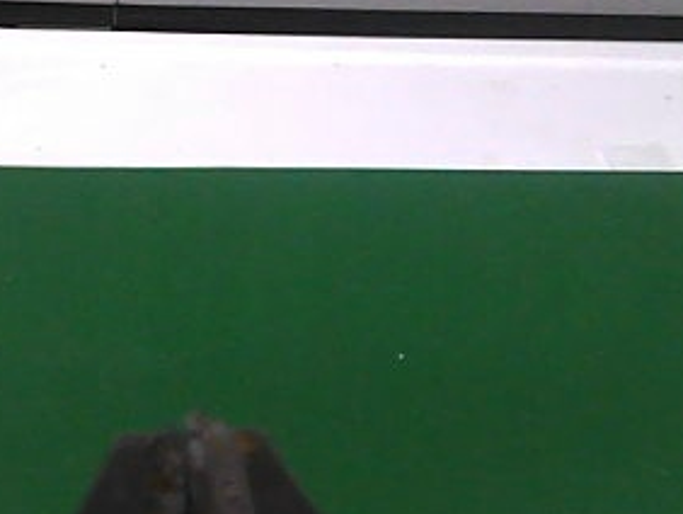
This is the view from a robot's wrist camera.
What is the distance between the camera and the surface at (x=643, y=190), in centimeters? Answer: 41.9 cm
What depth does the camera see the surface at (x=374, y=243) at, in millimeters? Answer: 383 mm
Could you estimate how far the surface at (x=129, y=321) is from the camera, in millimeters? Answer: 345 mm
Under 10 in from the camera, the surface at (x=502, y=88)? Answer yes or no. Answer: no
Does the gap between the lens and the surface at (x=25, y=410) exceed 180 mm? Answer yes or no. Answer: yes
